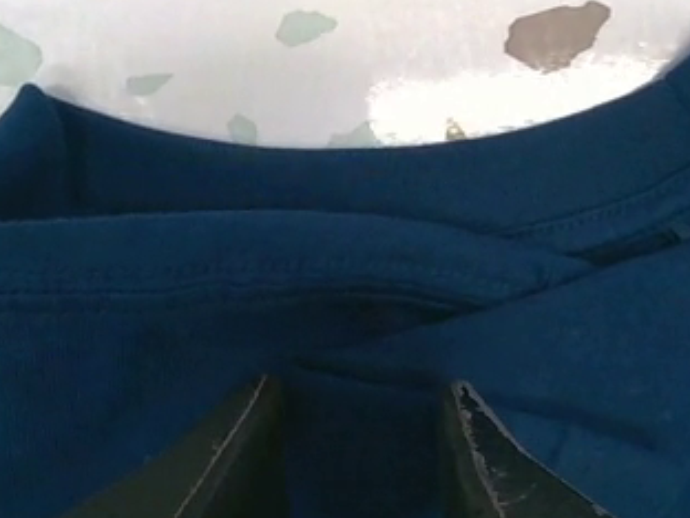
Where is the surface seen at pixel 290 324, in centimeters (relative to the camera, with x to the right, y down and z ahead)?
(-0.9, 1.1, 15.1)

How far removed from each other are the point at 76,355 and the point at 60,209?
2.7cm

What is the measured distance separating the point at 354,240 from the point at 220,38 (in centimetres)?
4.5

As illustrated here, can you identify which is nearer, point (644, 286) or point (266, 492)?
point (266, 492)

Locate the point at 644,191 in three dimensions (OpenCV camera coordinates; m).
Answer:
(0.057, -0.013, 0.160)

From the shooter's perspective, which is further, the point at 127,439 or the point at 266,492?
the point at 127,439

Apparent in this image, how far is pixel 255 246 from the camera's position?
0.14 meters

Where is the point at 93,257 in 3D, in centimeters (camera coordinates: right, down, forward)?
(-3.9, 0.0, 13.6)

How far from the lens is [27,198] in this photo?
146 mm

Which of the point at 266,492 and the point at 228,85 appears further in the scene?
the point at 228,85

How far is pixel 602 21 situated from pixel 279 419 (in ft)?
0.31

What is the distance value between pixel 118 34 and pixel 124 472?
0.252ft

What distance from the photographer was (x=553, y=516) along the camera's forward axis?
0.09 meters

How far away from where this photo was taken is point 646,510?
160 mm

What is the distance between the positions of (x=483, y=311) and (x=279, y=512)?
0.05 m

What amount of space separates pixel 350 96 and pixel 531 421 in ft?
0.23

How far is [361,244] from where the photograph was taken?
148 millimetres

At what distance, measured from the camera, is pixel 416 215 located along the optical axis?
159mm

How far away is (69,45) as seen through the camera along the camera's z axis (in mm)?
157

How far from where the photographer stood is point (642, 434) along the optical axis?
6.31 inches

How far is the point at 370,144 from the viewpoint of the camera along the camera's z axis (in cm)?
16.2
